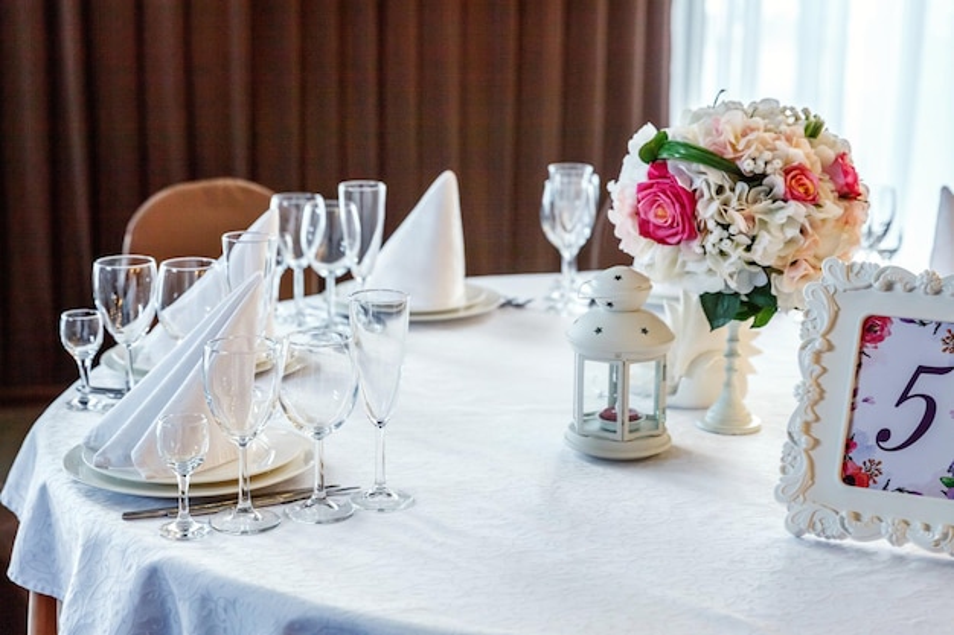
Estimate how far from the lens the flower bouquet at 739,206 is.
That's 204.7 centimeters.
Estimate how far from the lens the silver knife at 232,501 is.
That's 193.3 centimeters.
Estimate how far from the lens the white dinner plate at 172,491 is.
That's 194.1 centimeters.
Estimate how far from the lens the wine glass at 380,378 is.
That's 192.2 centimeters.
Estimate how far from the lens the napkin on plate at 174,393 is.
That's 198.2 centimeters.
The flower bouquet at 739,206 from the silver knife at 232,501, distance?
Straight line: 61.3 centimeters.
